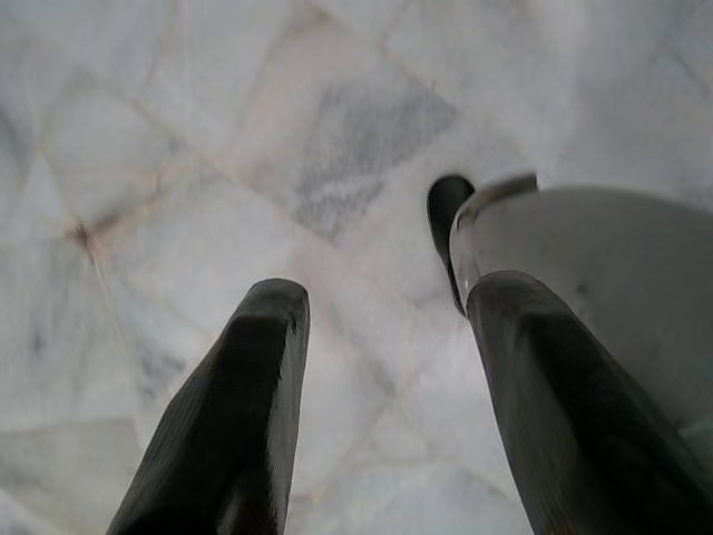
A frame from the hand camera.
Which has the larger depth value, the spot at pixel (534, 288) or the spot at pixel (232, 264)?
A: the spot at pixel (232, 264) B: the spot at pixel (534, 288)
Answer: A
how far apart the spot at pixel (232, 264) and the spot at pixel (128, 180)
A: 9.7cm B: 19.8cm
Answer: B
How long would a straight line from the spot at pixel (534, 288) to the spot at pixel (19, 152) be?
A: 14.3cm B: 25.7cm C: 83.3cm D: 46.3cm
Answer: C
I'd like the distance from the camera to the spot at pixel (206, 123).
A: 63.0cm B: 29.1cm C: 136.6cm D: 13.4cm
Answer: A
What's the spatial distance between the spot at pixel (99, 191) and the spot at pixel (357, 290)?
A: 41.3cm B: 25.8cm
Answer: A
